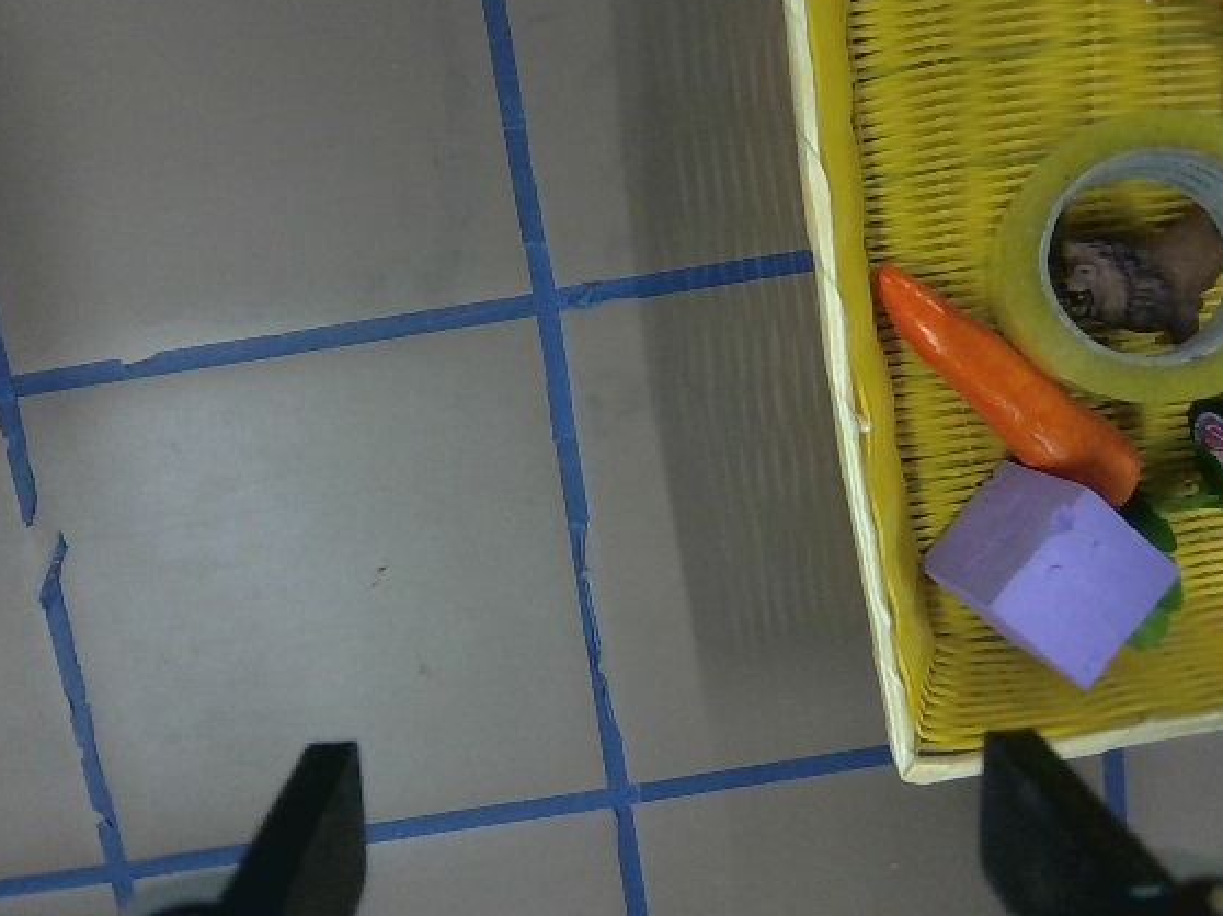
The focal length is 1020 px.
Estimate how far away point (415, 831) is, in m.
0.483
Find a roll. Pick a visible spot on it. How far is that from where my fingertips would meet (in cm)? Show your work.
Where the fingertips would meet: at (665, 760), depth ≈ 16.0 cm
Roll: at (1206, 158), depth ≈ 37.5 cm
Forward = object depth - fingertip depth = 37.5 - 16.0 = 21.5 cm
Right of the fingertips ≈ 21.7 cm
Down from the fingertips ≈ -14.5 cm
Total distance = √(forward² + right² + down²) = √(21.5² + 21.7² + (-14.5)²) = 33.8 cm
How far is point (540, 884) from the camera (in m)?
0.488
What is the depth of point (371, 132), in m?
0.432
